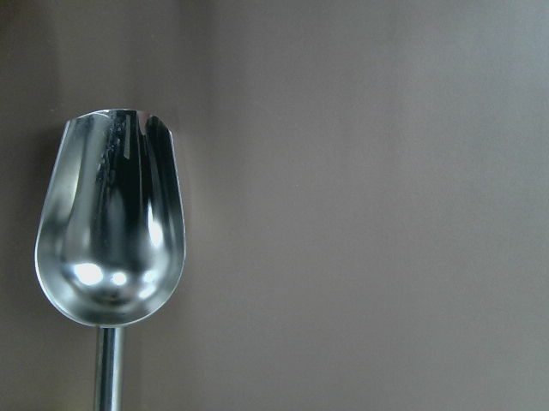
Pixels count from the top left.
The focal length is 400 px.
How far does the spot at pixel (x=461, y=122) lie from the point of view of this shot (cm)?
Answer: Around 31.1 cm.
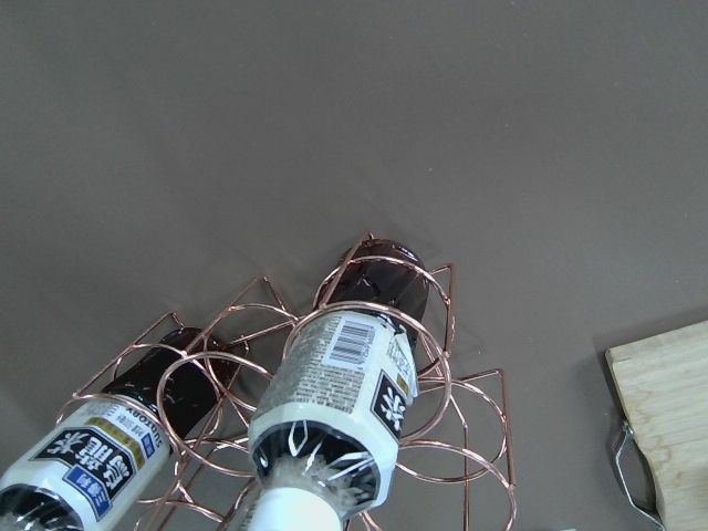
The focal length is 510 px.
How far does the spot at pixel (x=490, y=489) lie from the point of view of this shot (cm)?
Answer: Around 42.9 cm.
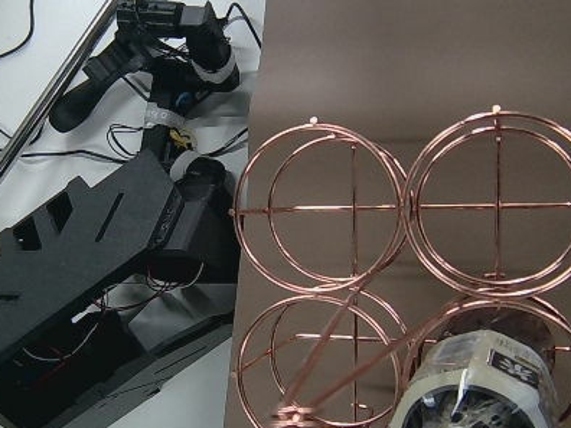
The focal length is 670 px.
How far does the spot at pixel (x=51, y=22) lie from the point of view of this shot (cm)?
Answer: Around 75.7 cm.
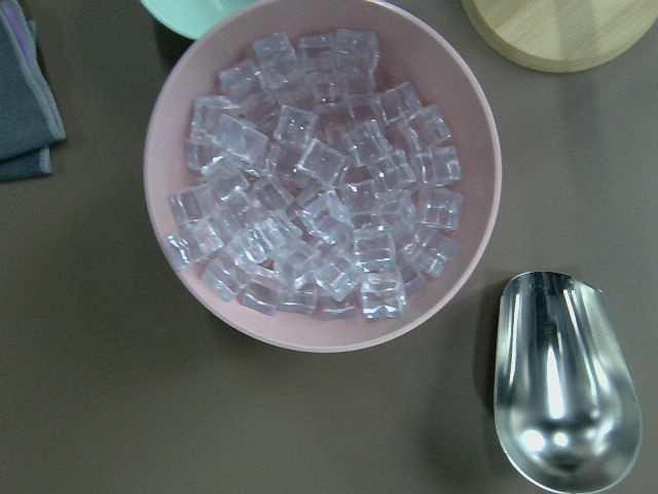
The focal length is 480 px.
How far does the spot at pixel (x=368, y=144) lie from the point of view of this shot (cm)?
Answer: Around 30.4 cm.
